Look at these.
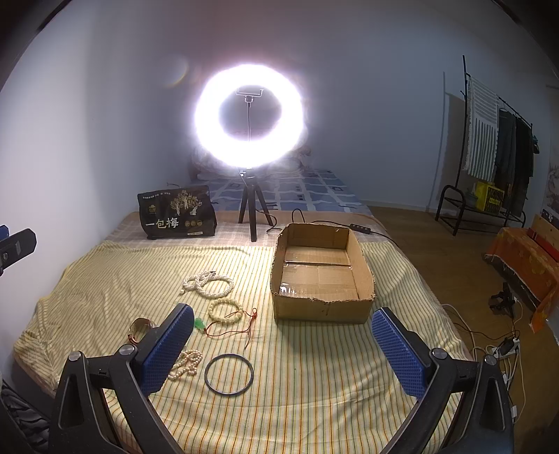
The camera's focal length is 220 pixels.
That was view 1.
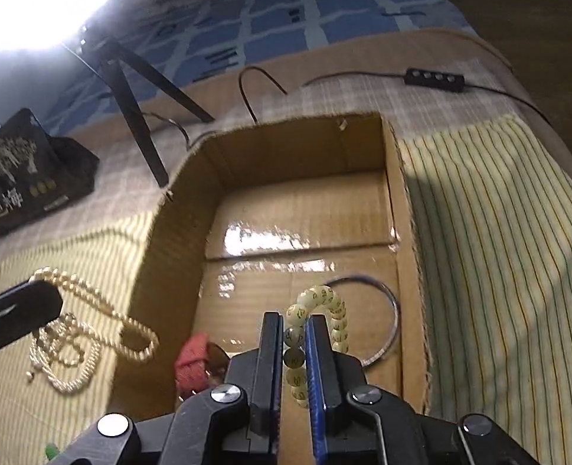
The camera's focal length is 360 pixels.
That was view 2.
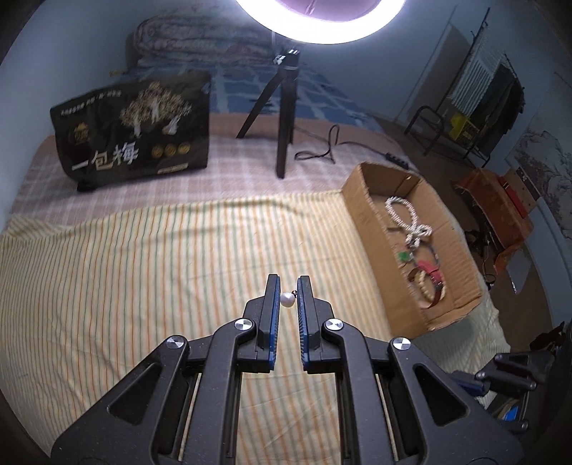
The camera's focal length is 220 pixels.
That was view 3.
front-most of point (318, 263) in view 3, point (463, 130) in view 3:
Point (318, 263) in view 3
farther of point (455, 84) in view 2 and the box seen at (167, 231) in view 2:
Point (455, 84) in view 2
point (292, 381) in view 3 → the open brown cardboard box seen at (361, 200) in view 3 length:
23.8cm
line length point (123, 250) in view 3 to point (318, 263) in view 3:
23.7cm
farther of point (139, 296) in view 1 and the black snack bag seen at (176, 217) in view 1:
The black snack bag seen at (176, 217) in view 1
